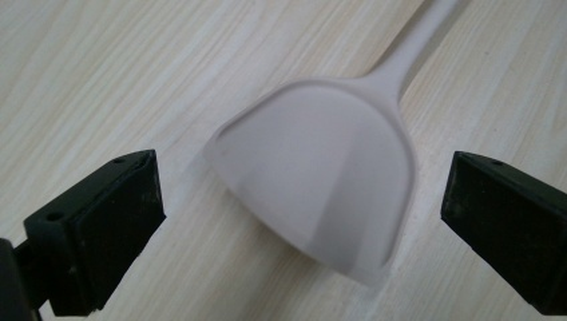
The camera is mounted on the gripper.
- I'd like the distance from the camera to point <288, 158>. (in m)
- Maybe 0.166 m.
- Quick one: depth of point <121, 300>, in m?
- 0.151 m or so.
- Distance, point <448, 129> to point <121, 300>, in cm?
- Best guess: 21.0 cm.
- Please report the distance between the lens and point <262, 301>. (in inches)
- It's about 6.0 in away.
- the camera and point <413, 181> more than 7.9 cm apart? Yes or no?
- yes
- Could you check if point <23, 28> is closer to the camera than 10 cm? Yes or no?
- no
